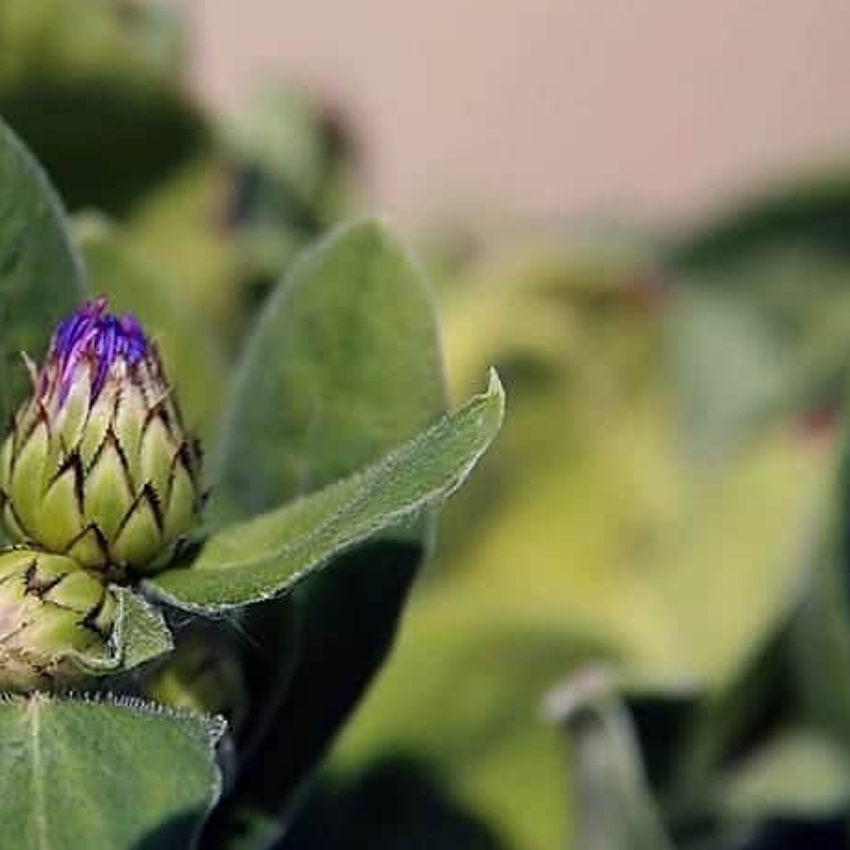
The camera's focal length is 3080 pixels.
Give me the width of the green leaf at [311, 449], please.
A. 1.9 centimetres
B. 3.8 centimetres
A. 1.9 centimetres
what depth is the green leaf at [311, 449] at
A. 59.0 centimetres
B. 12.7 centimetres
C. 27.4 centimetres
C. 27.4 centimetres
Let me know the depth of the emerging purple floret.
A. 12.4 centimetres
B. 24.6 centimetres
B. 24.6 centimetres
